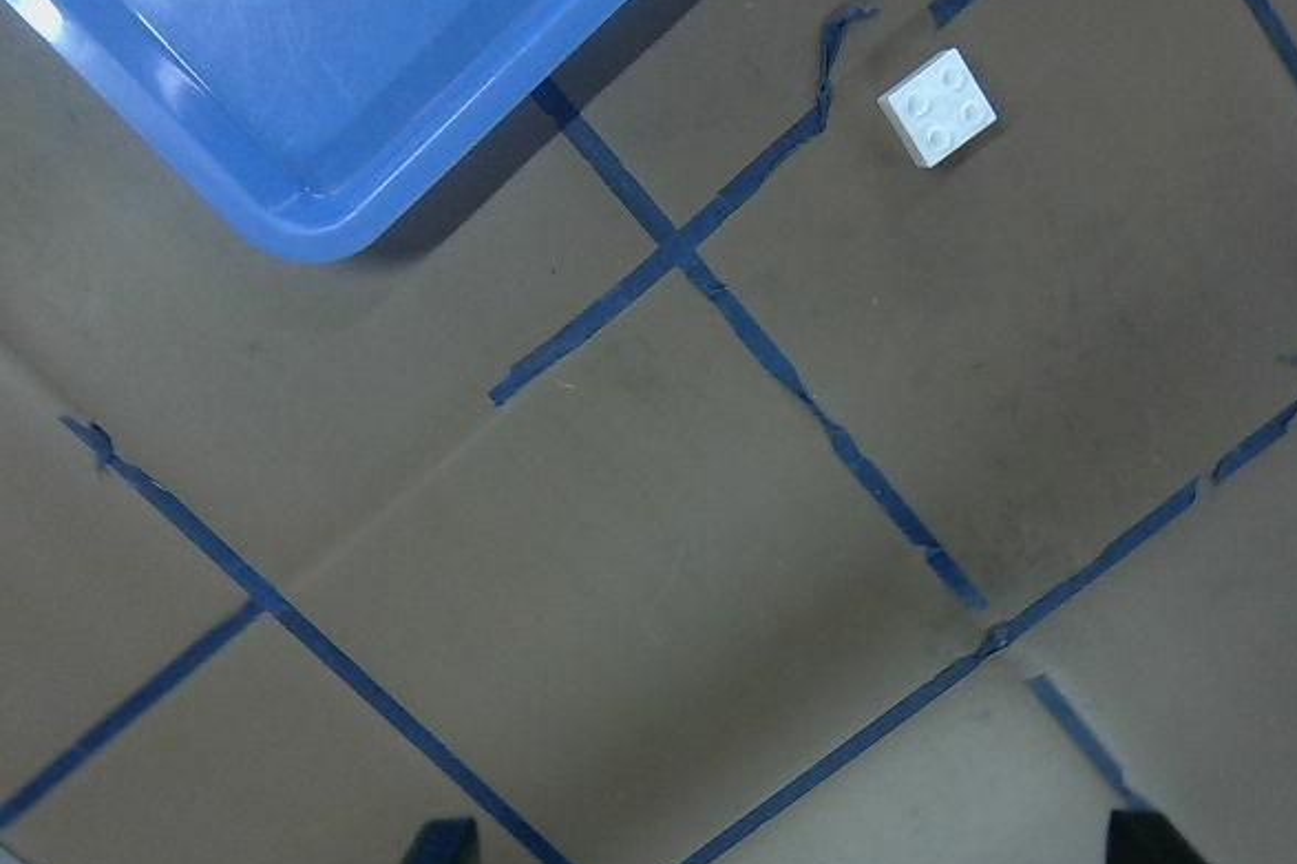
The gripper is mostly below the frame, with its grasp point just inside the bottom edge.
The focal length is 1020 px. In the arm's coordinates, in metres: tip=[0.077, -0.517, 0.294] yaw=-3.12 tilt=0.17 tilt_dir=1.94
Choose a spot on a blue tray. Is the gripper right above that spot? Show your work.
Blue tray: pixel (312, 80)
Where the gripper would land: (702, 436)
Gap right in the picture ≈ -0.148 m
Gap up in the picture ≈ 0.147 m
Picture right, in the arm's axes = (cos(yaw), sin(yaw)) = (cos(-3.12), sin(-3.12)) = (-1.000, -0.022)
Picture up, in the arm's axes = (-sin(yaw), cos(yaw)) = (0.022, -1.000)
Move = gap right × picture right + gap up × picture up = -0.148 × (-1.000, -0.022) + 0.147 × (0.022, -1.000) = (0.151, -0.144) m
New position = tip + move = (0.077, -0.517) + (0.151, -0.144) = (0.228, -0.661) m
Length of the move = √(0.151² + (-0.144)²) = 0.209 m
Lined up (within 0.02 m)? 0.209 ≥ 0.02, so no
